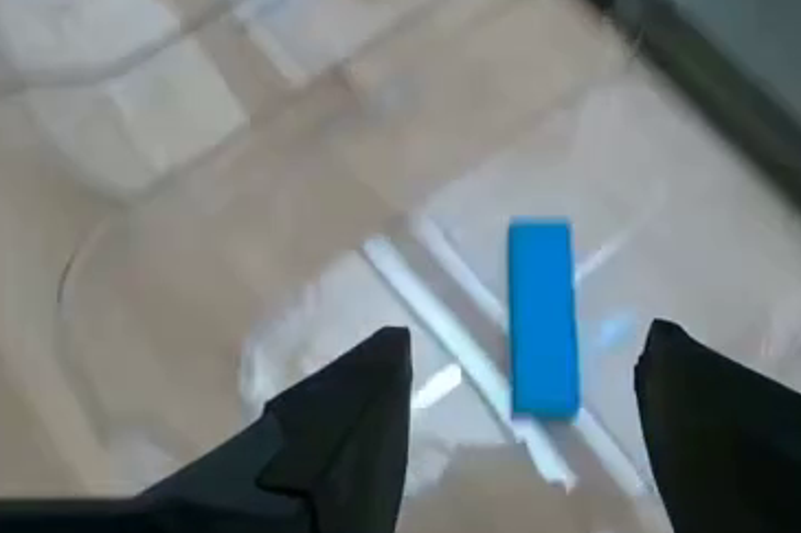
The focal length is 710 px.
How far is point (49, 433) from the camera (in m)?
0.281
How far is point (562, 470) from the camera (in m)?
0.273
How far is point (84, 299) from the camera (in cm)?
29.9
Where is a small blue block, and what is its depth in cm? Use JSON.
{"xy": [540, 237], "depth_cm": 28.5}
